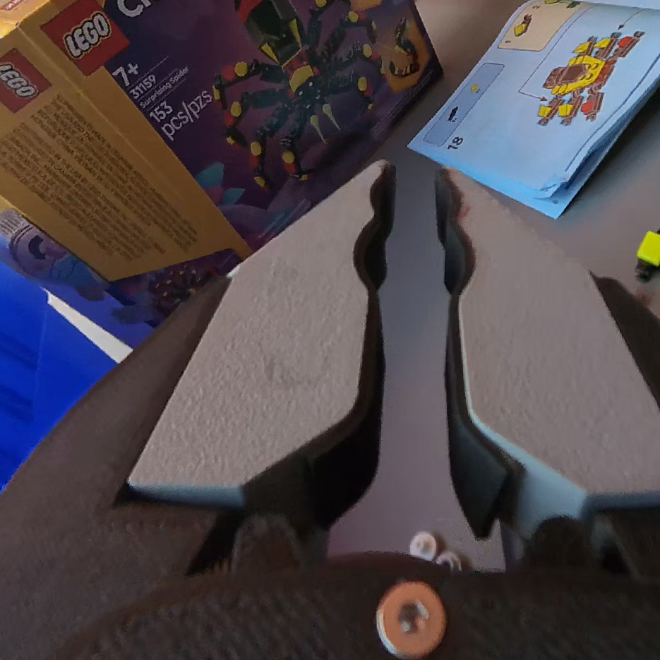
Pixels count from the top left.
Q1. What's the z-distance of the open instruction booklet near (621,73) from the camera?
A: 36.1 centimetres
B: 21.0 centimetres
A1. B

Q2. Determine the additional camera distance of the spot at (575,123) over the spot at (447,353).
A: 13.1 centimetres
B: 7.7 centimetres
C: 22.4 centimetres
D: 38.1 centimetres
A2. A

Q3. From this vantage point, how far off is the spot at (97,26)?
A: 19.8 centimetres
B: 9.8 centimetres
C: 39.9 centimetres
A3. A

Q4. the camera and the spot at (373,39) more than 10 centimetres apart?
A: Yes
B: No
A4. A

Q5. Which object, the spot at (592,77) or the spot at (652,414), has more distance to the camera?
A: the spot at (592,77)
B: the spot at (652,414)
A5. A

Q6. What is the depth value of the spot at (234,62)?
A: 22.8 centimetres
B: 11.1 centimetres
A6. A

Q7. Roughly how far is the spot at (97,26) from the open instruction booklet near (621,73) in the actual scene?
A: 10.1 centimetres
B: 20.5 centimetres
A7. B

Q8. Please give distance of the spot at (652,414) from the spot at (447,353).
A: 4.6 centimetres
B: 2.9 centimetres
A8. B

